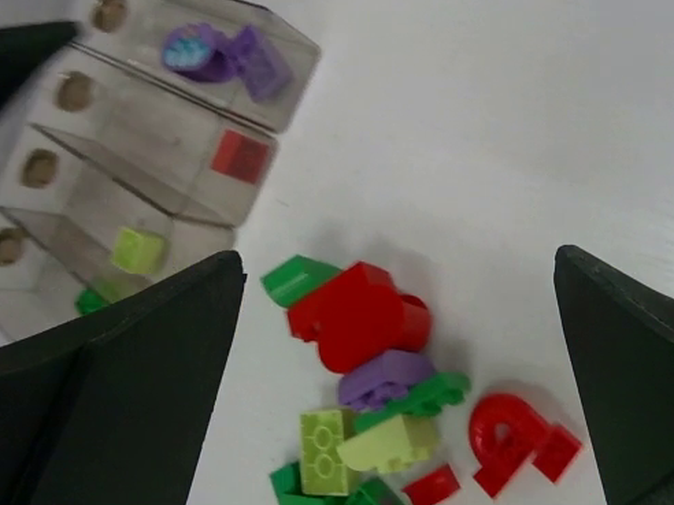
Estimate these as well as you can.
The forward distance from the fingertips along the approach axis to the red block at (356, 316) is 0.064 m.
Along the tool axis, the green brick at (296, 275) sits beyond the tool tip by 0.091 m.
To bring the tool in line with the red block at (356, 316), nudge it left.
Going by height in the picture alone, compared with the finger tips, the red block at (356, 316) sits lower.
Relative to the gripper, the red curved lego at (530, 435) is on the right.
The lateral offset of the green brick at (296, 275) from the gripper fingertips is 0.067 m to the left.
